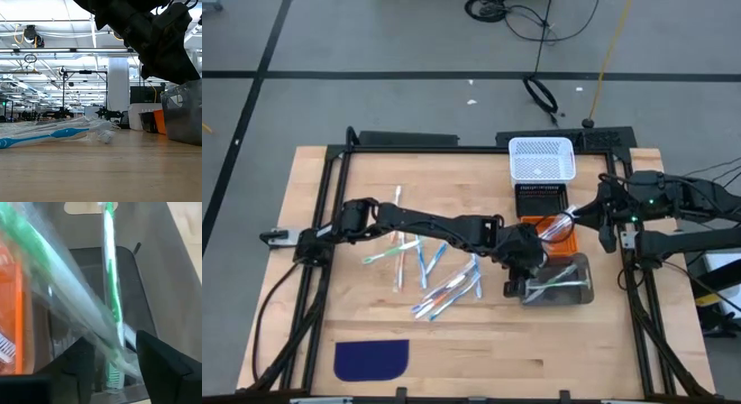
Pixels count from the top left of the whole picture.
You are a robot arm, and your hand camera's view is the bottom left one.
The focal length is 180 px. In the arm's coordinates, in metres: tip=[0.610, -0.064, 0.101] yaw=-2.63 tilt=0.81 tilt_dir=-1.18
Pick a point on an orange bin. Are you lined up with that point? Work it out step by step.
Orange bin: at (21, 308)
Where the gripper would land if it went straight down: (97, 359)
Error right in the image ≈ -0.067 m
Error up in the image ≈ 0.028 m
Image right, in the arm's axes = (cos(yaw), sin(yaw)) = (cos(-2.63), sin(-2.63)) = (-0.872, -0.490)
Image up, in the arm's axes = (-sin(yaw), cos(yaw)) = (0.490, -0.872)
Move = error right × image right + error up × image up = -0.067 × (-0.872, -0.490) + 0.028 × (0.490, -0.872) = (0.072, 0.008) m
New position = tip + move = (0.610, -0.064) + (0.072, 0.008) = (0.682, -0.056) m
Distance to move = √(0.072² + 0.008²) = 0.072 m
Lined up (within 0.02 m)? 0.072 ≥ 0.02, so no
